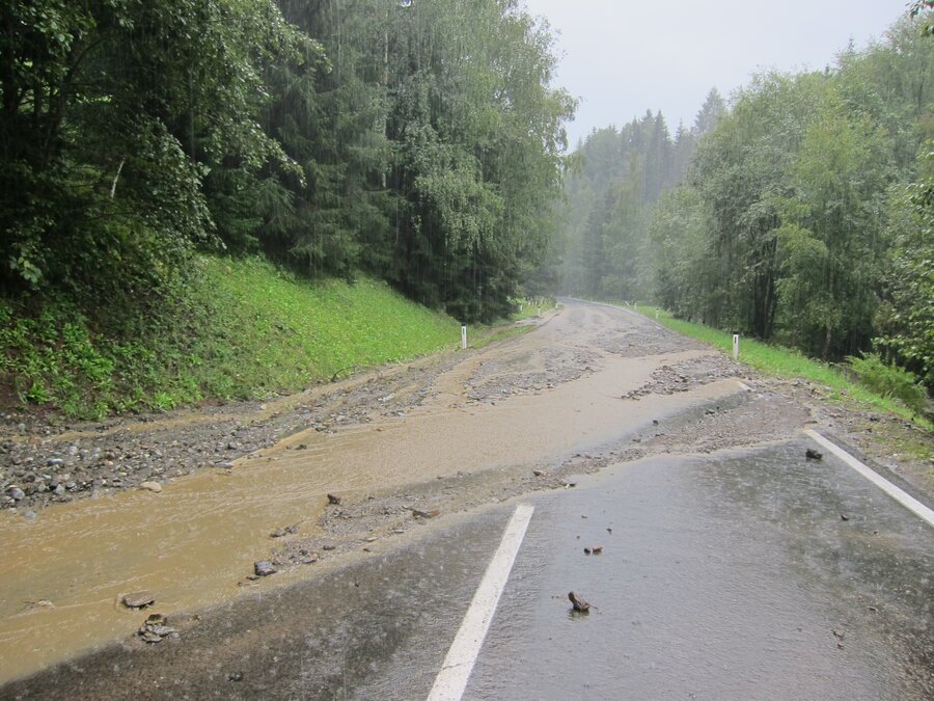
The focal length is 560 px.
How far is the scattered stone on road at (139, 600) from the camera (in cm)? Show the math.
Endpoints: (120, 603), (155, 599)
Real span ~ 23.3 cm
Span in the image = sqrt((155 - 120)**2 + (603 - 599)**2) = 35 px
Depth = focal length * real span / span in the image = 560 * 23.3 / 35 = 372.8 cm
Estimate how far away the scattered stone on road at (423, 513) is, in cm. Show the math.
Endpoints: (411, 511), (440, 513)
Real span ~ 26.9 cm
Span in the image = sqrt((440 - 411)**2 + (513 - 511)**2) = 29 px
Depth = focal length * real span / span in the image = 560 * 26.9 / 29 = 519.4 cm
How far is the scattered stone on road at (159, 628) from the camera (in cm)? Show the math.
Endpoints: (135, 633), (177, 633)
Real span ~ 25.4 cm
Span in the image = 177 - 135 = 42 px
Depth = focal length * real span / span in the image = 560 * 25.4 / 42 = 338.7 cm
